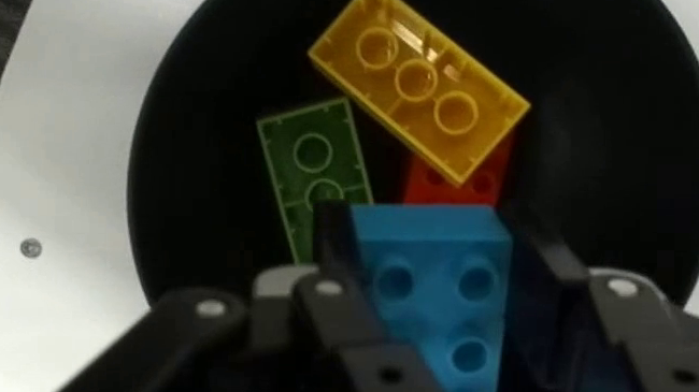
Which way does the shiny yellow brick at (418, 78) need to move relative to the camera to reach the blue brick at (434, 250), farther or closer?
closer
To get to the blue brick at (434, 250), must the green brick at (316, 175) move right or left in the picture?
right
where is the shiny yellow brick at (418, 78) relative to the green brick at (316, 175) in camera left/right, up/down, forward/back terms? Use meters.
0.030 right, then 0.028 up, then 0.025 back
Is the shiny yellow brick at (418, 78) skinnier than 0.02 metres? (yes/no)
no
